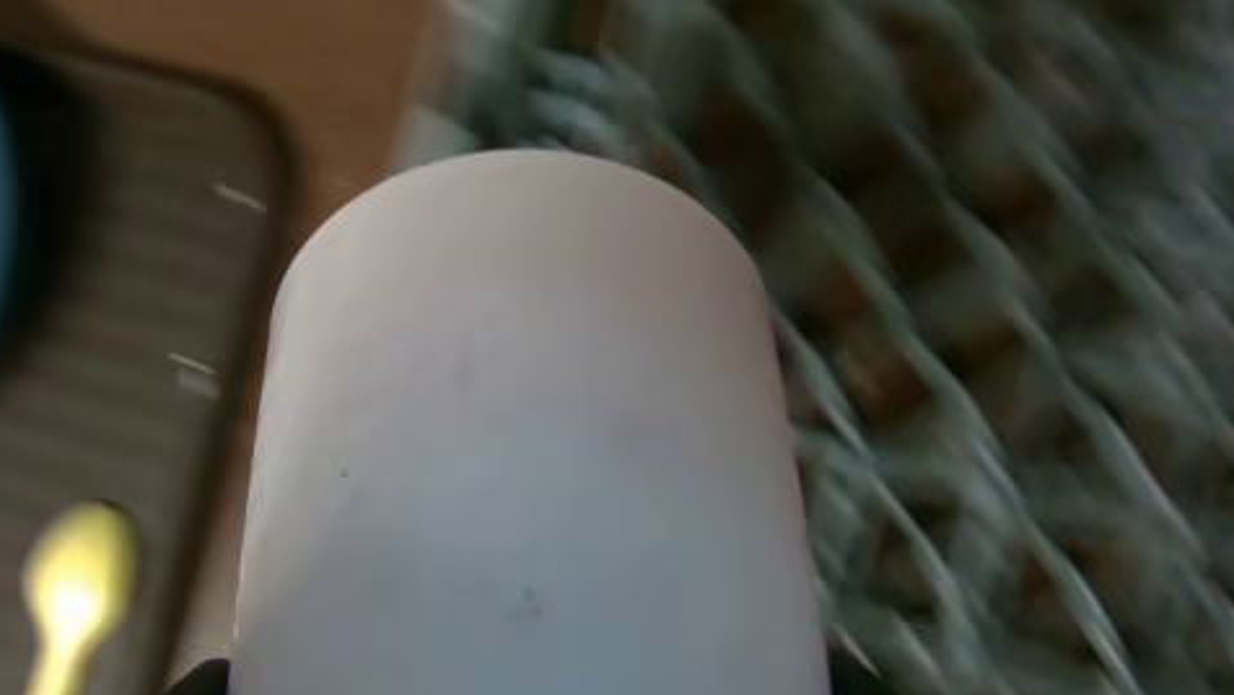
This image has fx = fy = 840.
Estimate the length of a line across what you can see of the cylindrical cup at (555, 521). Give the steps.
Real size ≈ 6.3 cm
Edges: (247, 521), (802, 521)
Apparent size = 802 − 247 = 555 px
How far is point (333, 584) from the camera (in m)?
0.08
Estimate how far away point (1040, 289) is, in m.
0.29
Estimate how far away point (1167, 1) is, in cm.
28.9
